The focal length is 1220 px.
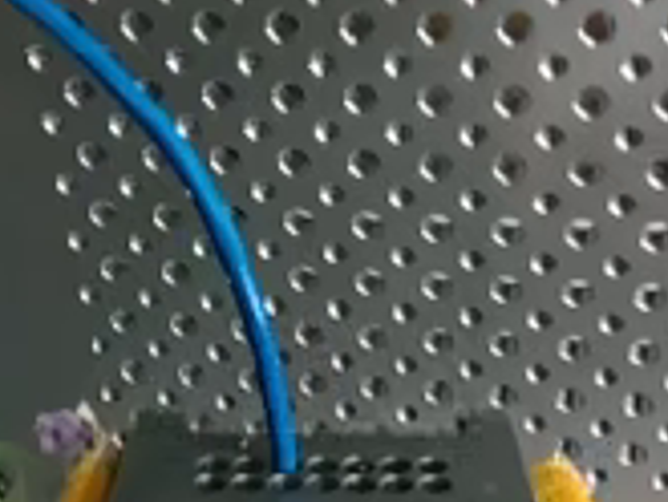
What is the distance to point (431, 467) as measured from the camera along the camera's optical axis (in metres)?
0.126

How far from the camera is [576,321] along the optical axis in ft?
1.163

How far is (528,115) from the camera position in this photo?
32.3cm

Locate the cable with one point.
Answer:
(204, 196)

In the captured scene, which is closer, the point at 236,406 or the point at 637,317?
the point at 637,317

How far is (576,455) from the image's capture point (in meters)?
0.382

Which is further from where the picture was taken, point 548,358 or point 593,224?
point 548,358

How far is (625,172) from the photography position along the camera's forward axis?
1.070 feet

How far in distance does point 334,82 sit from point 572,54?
62mm

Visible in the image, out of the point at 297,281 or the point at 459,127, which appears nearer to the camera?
the point at 459,127

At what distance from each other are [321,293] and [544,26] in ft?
0.344

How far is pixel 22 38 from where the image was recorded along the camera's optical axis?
33.6 cm

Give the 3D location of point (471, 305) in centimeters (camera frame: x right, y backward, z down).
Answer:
(4.0, -35.8, 1.6)

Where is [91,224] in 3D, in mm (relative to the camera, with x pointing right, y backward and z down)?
(-73, -367, -8)

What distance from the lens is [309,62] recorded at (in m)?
0.326

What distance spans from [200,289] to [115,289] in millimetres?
28

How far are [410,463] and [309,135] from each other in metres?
0.218

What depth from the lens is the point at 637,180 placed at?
327mm
